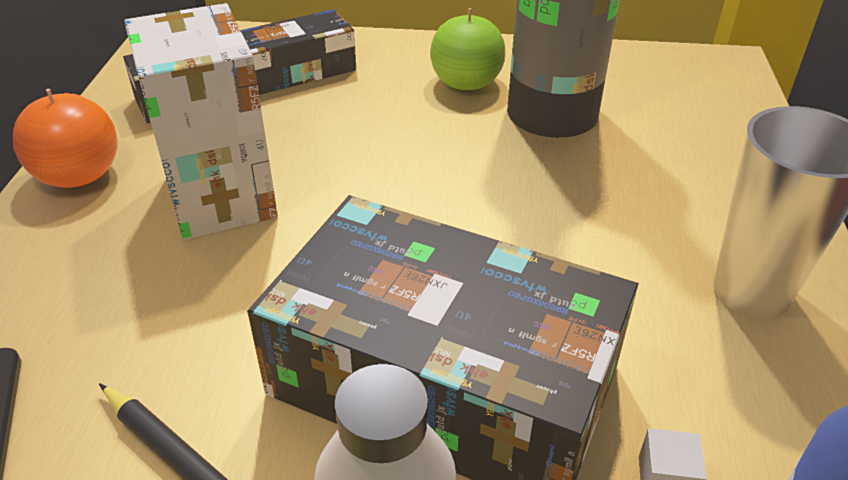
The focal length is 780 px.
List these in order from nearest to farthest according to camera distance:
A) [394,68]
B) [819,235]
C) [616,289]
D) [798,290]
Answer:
[616,289], [819,235], [798,290], [394,68]

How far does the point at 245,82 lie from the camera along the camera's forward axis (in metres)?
0.471

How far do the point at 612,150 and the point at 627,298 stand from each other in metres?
0.242

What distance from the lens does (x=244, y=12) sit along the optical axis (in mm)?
974

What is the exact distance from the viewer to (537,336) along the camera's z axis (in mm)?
373

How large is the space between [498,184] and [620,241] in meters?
0.100

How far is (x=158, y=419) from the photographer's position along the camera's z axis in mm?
405

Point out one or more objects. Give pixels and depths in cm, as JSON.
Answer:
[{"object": "block", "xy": [671, 456], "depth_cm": 37.4}]

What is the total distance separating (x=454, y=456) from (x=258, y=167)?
0.773 feet

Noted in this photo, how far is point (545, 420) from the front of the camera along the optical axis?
0.337 meters

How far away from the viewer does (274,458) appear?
0.401m

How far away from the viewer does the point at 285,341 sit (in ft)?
1.272

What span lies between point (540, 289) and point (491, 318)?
0.108 ft

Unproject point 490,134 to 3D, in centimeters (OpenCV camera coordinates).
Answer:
(5.3, -8.5, 62.4)

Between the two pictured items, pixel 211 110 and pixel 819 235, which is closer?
pixel 819 235

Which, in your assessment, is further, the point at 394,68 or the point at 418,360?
the point at 394,68

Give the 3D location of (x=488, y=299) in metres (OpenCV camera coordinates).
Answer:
(0.032, 0.030, 0.391)

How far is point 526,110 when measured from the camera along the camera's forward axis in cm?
61.6
